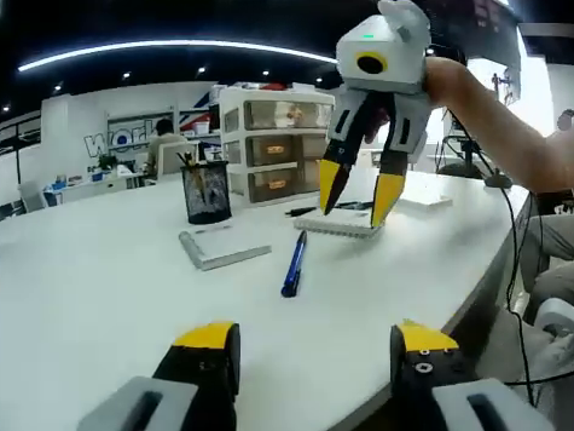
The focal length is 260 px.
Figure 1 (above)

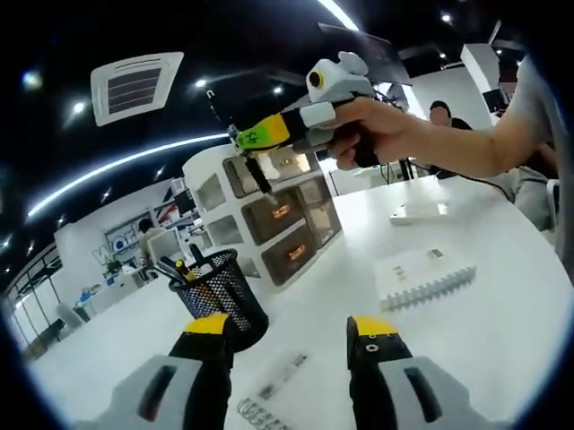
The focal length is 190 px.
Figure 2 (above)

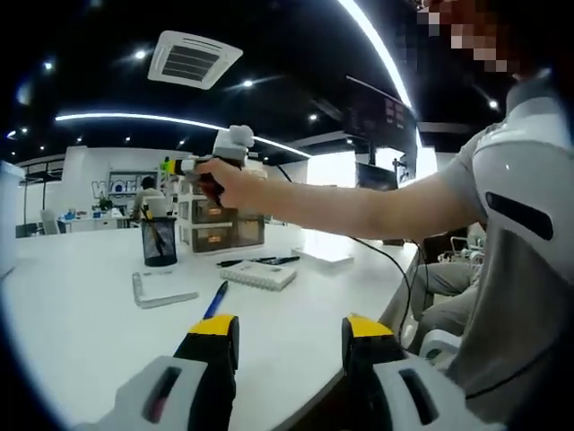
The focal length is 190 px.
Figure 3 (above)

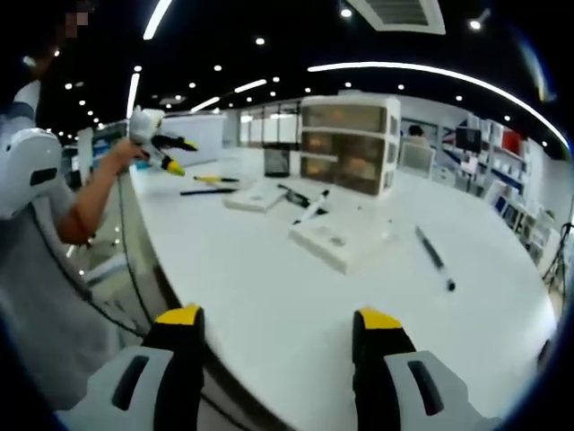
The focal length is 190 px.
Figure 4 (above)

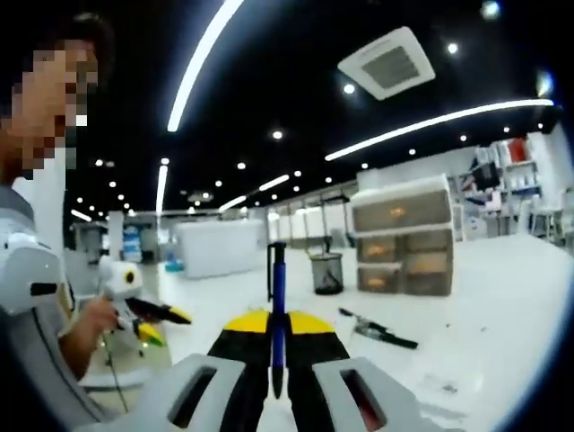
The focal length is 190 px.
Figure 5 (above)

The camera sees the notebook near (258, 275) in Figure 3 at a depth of 29.6 centimeters.
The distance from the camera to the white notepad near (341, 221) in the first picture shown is 32.8 centimeters.
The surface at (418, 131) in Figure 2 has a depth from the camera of 16.9 centimeters.
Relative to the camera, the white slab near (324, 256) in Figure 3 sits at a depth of 42.5 centimeters.
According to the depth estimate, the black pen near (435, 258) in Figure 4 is 19.1 centimeters from the camera.
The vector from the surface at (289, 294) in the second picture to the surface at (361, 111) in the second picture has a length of 25.5 centimeters.
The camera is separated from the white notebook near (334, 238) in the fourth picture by 21.4 centimeters.
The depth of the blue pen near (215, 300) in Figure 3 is 21.0 centimeters.
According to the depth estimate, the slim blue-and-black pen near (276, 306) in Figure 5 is 11.2 centimeters from the camera.
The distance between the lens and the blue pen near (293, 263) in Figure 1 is 23.8 centimeters.
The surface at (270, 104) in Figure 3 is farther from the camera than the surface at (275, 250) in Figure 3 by 254.5 centimeters.
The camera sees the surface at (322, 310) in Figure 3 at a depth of 21.5 centimeters.
